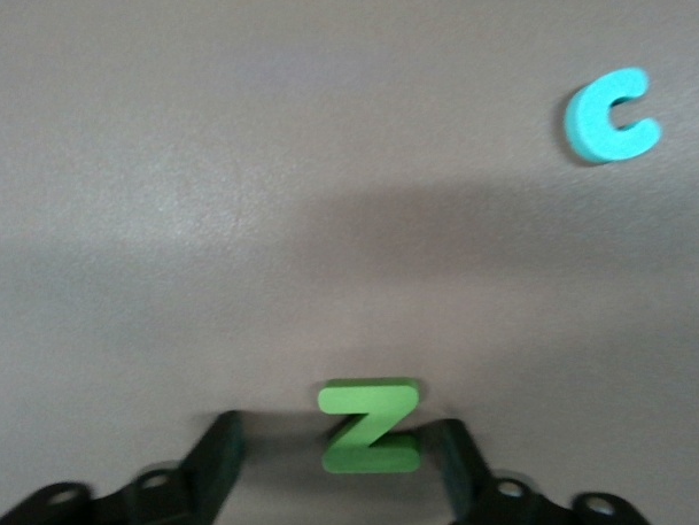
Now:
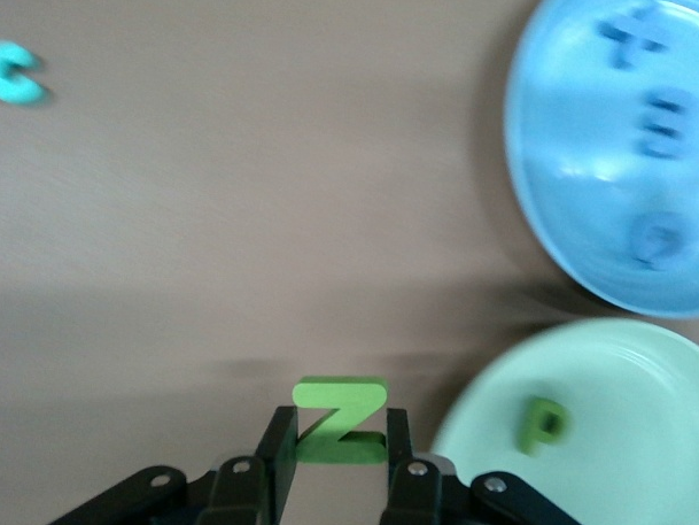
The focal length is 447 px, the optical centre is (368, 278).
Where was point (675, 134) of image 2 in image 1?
out of view
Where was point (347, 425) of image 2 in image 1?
moved
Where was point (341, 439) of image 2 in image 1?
moved
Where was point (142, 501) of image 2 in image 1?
on the gripper
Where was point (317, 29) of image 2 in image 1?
out of view
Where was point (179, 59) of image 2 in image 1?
out of view
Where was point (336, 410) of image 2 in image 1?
moved
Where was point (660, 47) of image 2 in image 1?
out of view
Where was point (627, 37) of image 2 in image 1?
out of view
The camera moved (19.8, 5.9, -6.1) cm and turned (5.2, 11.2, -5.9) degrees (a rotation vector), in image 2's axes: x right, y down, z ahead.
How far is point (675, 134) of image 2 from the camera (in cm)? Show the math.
Same point in image 1: out of view, so can't triangulate
Estimated depth ~ 24.9 cm
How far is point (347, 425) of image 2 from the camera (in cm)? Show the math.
Same point in image 1: it moved, so can't triangulate
Estimated depth ~ 15.0 cm
